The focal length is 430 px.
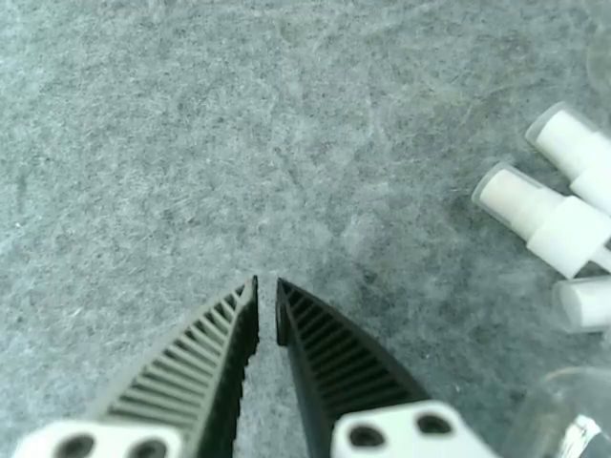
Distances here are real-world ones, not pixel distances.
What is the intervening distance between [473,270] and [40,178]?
0.166m

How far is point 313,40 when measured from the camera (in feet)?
0.557

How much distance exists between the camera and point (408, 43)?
164 millimetres

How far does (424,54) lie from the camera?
162mm

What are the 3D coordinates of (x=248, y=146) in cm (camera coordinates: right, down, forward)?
(-2.1, -3.3, 16.3)

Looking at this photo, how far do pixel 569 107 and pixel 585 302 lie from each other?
0.223ft

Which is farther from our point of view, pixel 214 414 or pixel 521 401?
pixel 521 401

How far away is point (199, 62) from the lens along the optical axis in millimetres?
175

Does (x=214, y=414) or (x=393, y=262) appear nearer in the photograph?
(x=214, y=414)

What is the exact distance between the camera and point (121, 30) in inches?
7.20

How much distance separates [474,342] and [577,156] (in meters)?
0.066

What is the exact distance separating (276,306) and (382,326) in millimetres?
36

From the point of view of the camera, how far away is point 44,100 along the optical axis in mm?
179

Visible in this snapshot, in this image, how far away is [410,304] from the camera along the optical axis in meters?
0.141

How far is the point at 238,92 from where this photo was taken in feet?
0.555

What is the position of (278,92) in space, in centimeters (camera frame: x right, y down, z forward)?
(-1.0, -5.4, 16.7)

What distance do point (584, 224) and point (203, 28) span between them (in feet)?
0.514

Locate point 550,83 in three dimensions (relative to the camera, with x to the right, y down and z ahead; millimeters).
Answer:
(87, -53, 153)

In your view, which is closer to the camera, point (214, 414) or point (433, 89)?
point (214, 414)

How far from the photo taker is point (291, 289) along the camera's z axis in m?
0.122

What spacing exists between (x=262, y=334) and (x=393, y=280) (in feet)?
0.157
